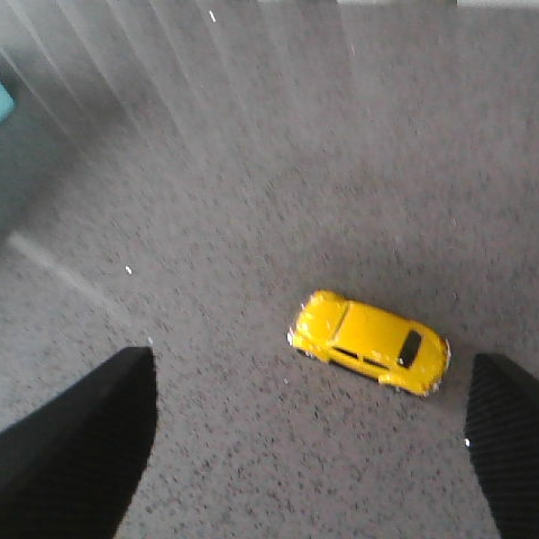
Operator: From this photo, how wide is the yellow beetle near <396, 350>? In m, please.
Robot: about 0.046 m
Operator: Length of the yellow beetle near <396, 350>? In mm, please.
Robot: about 111 mm
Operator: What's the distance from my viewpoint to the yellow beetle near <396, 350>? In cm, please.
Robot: about 35.8 cm
